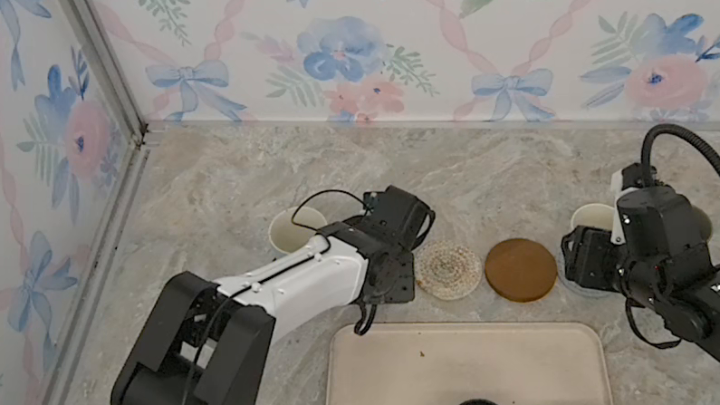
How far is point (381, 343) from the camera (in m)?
0.96
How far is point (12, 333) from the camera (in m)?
0.91
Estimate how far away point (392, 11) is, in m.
1.08
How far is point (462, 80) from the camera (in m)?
1.20
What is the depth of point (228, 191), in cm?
113.8
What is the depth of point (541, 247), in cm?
106.3
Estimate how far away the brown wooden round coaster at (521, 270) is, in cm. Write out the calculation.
Actual size ~ 10.0 cm
Opposite edges: (498, 247), (544, 294)
Size in pixels = sqrt((544 - 498)**2 + (294 - 247)**2) = 66 px
Focal length ~ 680 px
Distance = focal length * actual size / size in pixels = 680 * 10.0 / 66 = 103.0 cm
